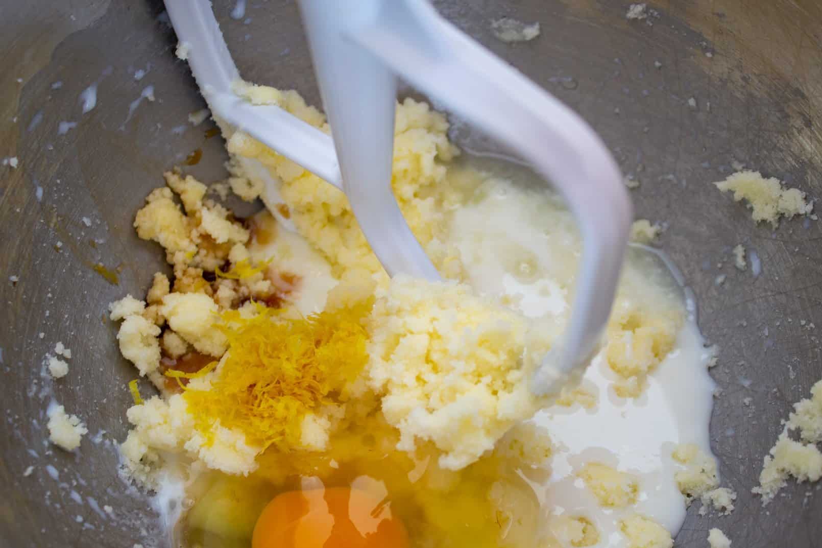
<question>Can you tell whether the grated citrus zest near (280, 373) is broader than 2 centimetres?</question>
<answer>Yes.</answer>
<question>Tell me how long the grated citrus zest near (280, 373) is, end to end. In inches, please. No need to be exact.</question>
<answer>2 inches.</answer>
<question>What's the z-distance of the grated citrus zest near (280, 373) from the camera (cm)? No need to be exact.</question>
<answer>28 centimetres.</answer>
